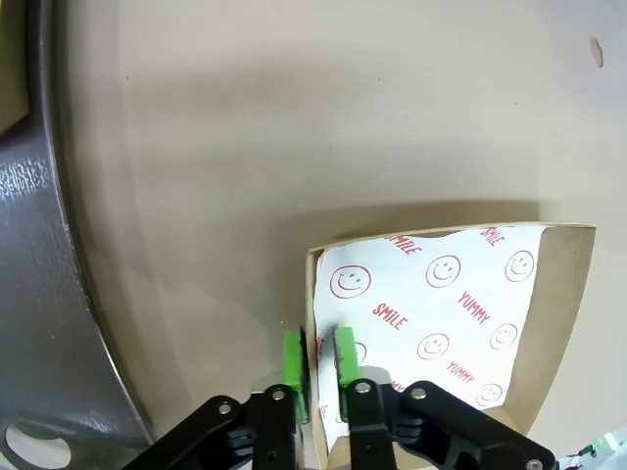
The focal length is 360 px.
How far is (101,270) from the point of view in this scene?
151 mm

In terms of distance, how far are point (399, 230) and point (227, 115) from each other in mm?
87

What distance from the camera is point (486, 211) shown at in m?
0.151

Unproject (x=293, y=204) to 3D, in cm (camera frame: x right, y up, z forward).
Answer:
(-0.8, 1.5, 14.6)

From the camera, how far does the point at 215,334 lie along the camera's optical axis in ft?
0.545

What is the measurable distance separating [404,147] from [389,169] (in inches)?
0.45

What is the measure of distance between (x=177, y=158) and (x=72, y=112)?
2.26 inches

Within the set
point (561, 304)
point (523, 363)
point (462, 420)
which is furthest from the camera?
point (523, 363)

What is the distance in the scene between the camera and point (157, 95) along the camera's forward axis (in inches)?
4.98

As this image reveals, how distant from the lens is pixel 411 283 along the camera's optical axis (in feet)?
0.512

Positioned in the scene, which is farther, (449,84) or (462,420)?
(449,84)

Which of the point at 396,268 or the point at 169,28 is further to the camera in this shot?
the point at 396,268

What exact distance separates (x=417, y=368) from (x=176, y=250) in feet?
0.448

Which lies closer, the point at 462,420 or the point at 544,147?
the point at 462,420

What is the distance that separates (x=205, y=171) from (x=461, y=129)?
0.110 metres

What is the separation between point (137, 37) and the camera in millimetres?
117

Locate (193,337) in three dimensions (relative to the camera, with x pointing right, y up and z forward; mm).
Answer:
(-60, -49, 166)

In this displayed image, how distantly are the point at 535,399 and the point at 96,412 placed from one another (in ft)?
0.899

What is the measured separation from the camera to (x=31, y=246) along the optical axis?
141 millimetres

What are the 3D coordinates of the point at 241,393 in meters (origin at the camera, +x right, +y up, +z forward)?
(-0.039, -0.084, 0.181)

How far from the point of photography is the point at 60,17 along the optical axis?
0.352 ft

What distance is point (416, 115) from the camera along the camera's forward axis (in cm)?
13.5

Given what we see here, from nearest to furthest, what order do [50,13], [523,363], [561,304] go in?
[50,13] → [561,304] → [523,363]
